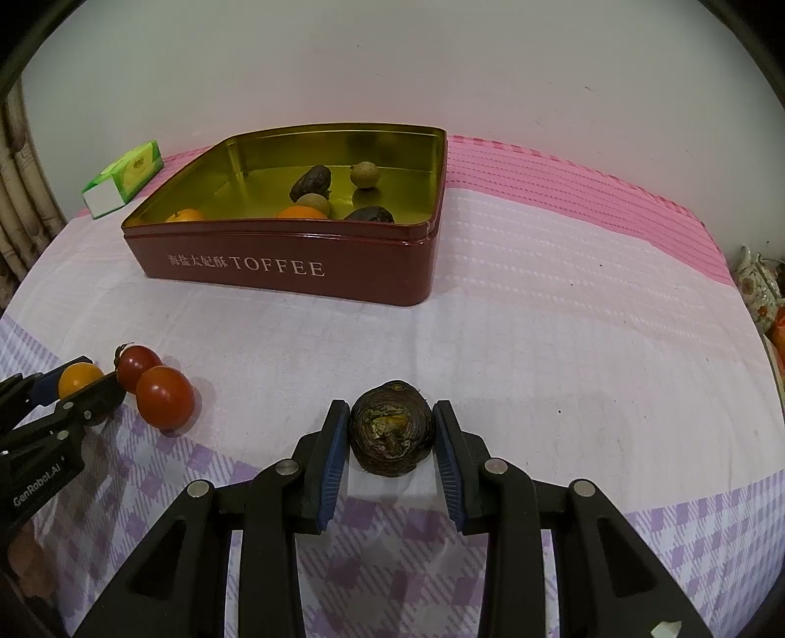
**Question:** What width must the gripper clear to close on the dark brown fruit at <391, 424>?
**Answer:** Approx. 32 mm

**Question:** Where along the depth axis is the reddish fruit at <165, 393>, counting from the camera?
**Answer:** Approx. 105 mm

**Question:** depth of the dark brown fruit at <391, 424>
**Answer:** Approx. 101 mm

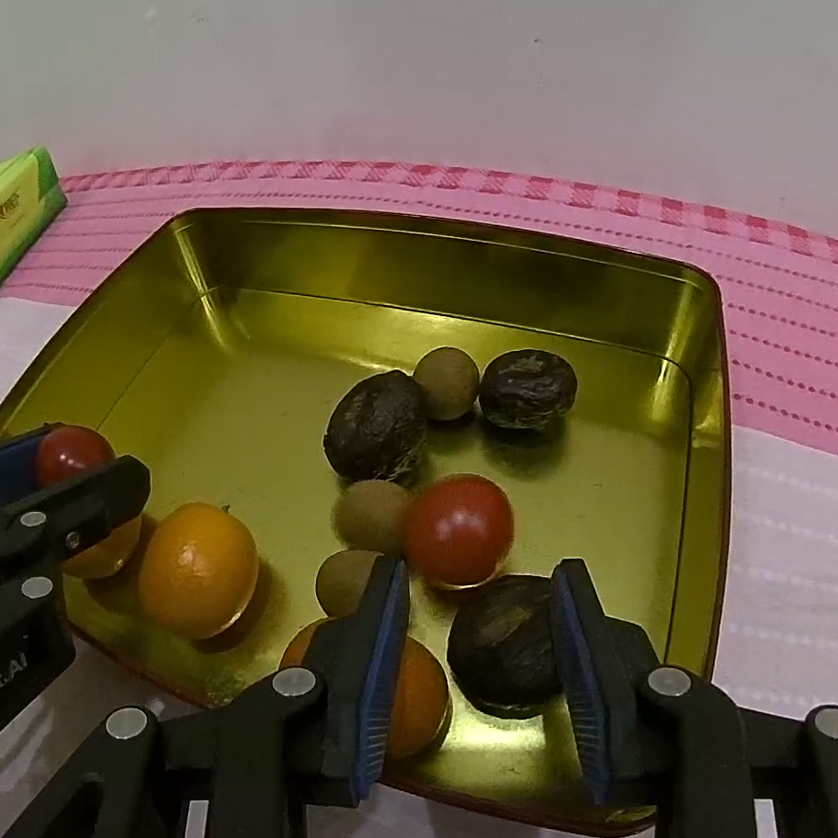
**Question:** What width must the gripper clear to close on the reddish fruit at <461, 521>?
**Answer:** Approx. 29 mm

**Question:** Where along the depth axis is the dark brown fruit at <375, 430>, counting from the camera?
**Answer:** Approx. 169 mm

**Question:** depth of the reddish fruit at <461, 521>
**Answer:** Approx. 145 mm

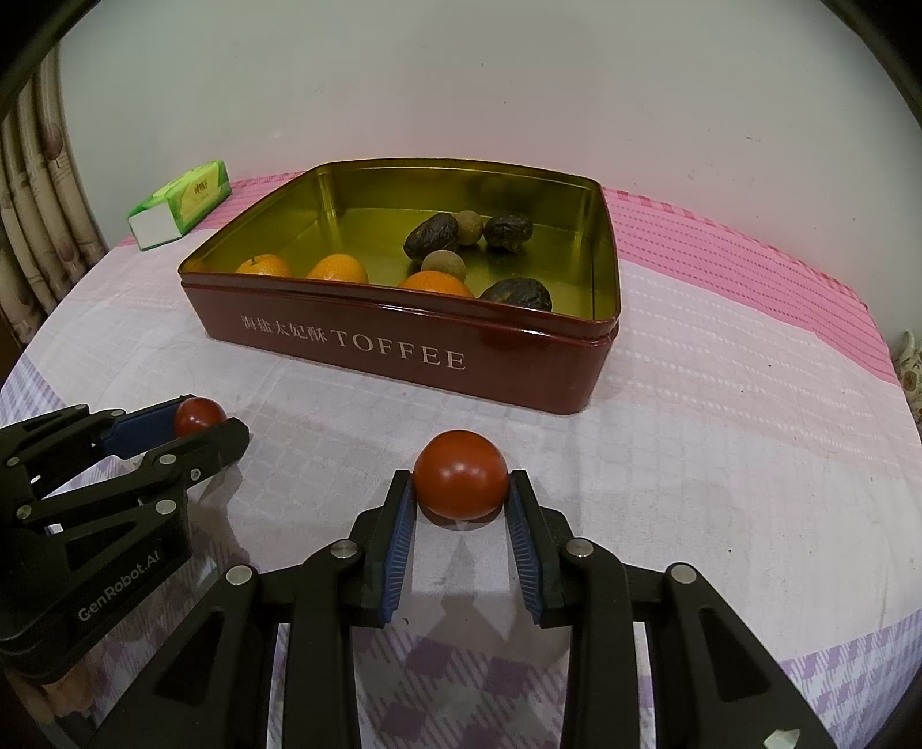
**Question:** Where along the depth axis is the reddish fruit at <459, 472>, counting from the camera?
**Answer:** Approx. 105 mm

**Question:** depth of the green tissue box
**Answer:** Approx. 281 mm

